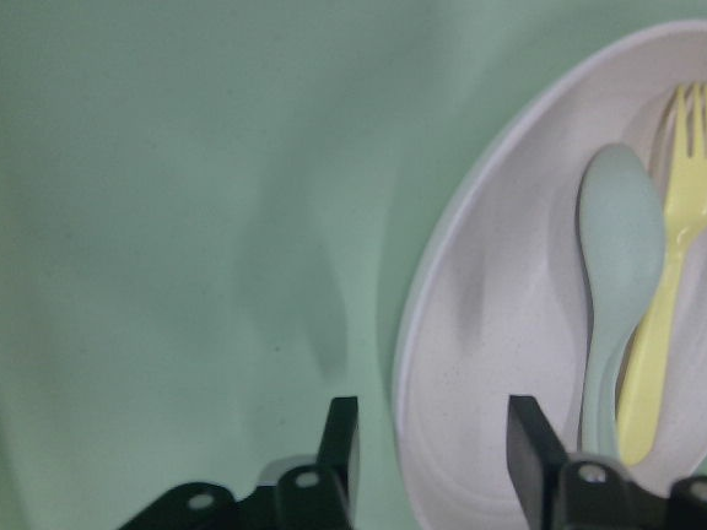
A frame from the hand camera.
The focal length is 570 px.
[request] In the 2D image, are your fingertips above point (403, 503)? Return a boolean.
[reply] True
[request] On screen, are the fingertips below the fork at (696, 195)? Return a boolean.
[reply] True
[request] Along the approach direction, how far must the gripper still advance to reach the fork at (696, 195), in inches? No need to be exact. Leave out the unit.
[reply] 2
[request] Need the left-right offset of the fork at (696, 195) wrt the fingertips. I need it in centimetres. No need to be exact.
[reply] right by 9
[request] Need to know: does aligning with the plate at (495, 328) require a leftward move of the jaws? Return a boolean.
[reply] False
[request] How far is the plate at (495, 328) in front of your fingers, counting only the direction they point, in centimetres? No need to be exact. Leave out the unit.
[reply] 5
